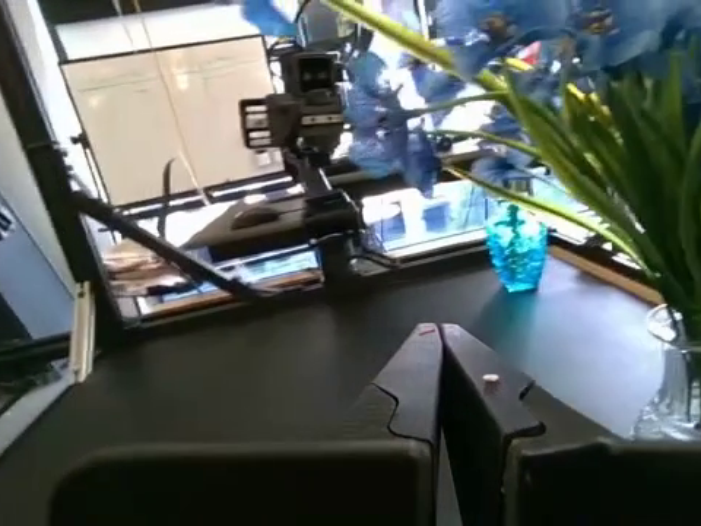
the surface at <611, 392> range from camera - 39.4 cm
measured distance the surface at <24, 295> to the surface at <292, 396> - 337.8 cm
spatial distance the surface at <317, 206> to the surface at <177, 86> - 297.7 cm
lens-to-surface at <317, 206> distance - 73.9 cm
distance from camera to the surface at <108, 469> - 3.6 cm
